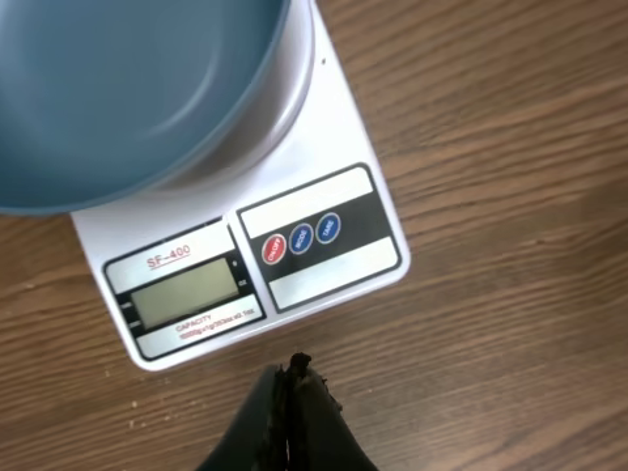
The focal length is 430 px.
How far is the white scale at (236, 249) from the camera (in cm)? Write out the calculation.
Actual size ≈ 15.0 cm
Opposite edges: (81, 244), (365, 133)
Apparent size = √((365 - 81)² + (244 - 133)²) = 305 px
Depth = focal length · actual size / apparent size = 430 · 15.0 / 305 = 21.1 cm
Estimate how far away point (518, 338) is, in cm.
22.4
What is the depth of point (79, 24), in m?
0.190
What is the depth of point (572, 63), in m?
0.224
